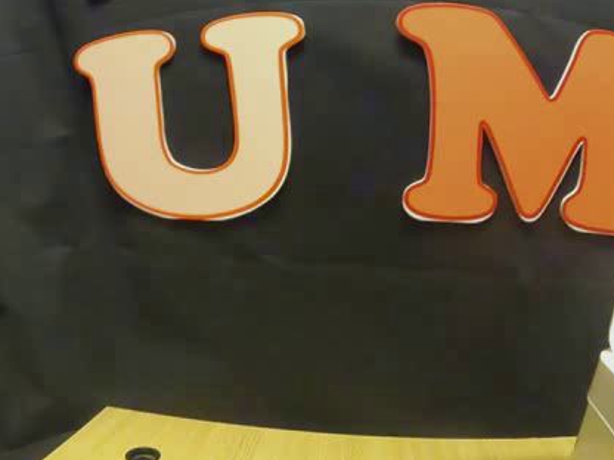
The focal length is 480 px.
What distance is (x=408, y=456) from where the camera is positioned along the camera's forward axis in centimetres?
63.5

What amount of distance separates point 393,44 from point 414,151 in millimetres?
162

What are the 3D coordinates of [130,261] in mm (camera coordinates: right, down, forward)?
(-261, 51, 666)

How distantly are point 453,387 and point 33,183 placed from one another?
74.2 centimetres

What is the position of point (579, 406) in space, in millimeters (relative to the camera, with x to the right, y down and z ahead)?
(472, 292, 639)

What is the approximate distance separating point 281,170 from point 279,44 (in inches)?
7.76

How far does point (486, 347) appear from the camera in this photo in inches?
25.81

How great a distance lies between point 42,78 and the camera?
62.6 centimetres

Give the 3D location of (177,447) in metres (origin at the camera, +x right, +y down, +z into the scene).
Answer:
(-0.187, 0.383, 0.640)

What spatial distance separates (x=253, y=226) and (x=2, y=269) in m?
0.42

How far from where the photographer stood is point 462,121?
584mm

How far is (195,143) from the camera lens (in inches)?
25.17

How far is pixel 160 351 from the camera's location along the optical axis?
0.69m

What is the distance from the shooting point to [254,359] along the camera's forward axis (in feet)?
2.23

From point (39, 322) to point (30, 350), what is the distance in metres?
0.06

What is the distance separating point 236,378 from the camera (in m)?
0.69

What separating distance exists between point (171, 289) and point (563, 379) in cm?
63.6

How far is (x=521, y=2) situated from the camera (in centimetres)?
53.6
